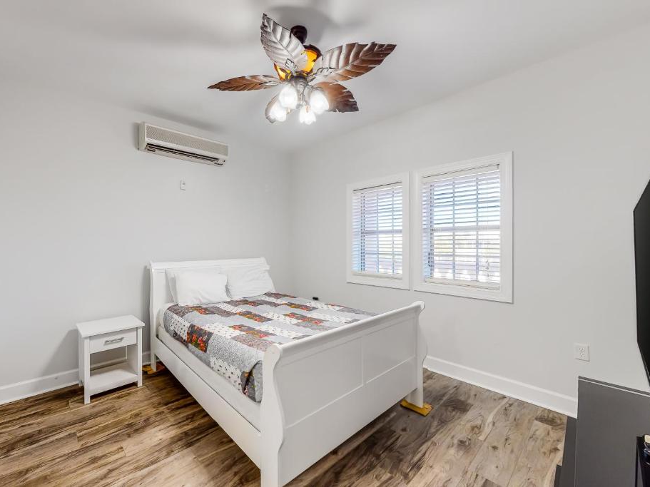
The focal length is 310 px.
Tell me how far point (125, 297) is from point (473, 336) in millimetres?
3270

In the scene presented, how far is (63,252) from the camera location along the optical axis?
2791mm

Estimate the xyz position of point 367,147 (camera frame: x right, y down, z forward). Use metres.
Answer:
(0.48, -1.09, 3.47)

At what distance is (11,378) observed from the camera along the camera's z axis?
2578mm

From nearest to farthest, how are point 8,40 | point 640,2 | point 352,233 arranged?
point 640,2 → point 8,40 → point 352,233

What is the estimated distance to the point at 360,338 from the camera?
1.80m

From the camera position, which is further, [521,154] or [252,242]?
[252,242]

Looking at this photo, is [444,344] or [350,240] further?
[350,240]

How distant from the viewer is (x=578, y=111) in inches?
81.0

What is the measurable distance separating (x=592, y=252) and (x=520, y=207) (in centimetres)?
56

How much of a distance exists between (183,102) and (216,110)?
30 cm

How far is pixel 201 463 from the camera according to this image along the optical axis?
1750 mm

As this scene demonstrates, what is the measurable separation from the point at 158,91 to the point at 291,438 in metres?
2.89

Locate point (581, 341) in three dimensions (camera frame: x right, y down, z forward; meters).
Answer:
(1.78, 0.68, 2.05)

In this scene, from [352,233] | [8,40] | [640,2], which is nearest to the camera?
[640,2]

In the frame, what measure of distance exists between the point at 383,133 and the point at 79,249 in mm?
3109

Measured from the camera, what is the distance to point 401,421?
2110 millimetres

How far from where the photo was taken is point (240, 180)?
12.8ft

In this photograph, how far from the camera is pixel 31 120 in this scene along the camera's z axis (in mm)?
2661

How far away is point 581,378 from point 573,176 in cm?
149

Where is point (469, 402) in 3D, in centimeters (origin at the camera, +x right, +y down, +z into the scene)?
(111, 122, 232)

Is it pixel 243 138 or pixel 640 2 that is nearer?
pixel 640 2

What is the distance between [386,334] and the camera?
6.49 feet
